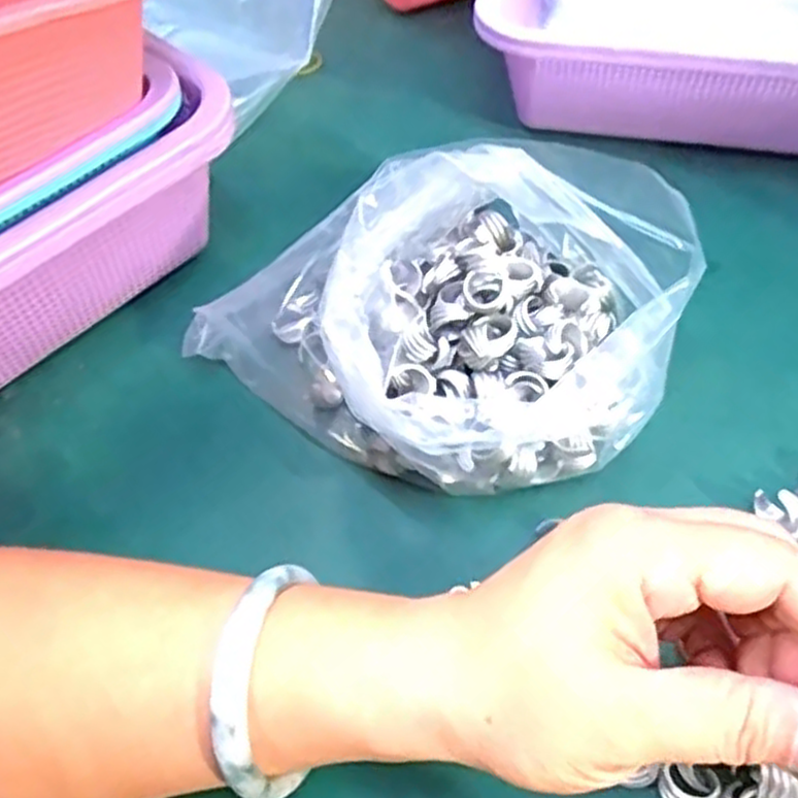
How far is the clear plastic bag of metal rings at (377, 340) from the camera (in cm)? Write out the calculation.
Edges: (192, 317), (680, 317)
Actual size ~ 21.4 cm
Size in the image = 680 - 192 = 488 px
Focal length ~ 790 px
Depth = focal length * actual size / size in the image = 790 * 21.4 / 488 = 34.6 cm
